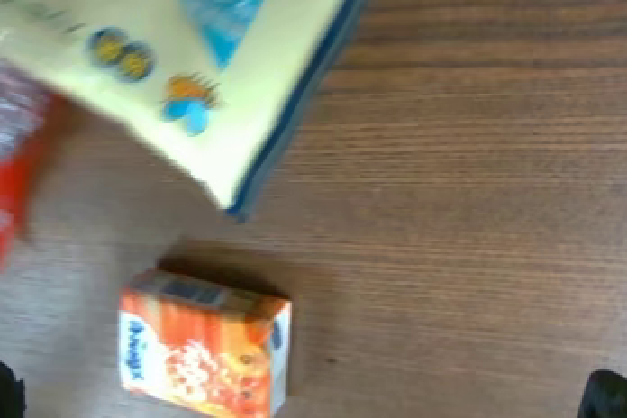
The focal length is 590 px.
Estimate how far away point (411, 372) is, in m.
0.24
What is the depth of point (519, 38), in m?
0.20
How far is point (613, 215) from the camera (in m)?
0.20
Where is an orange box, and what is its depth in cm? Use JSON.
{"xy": [206, 350], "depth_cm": 24.2}
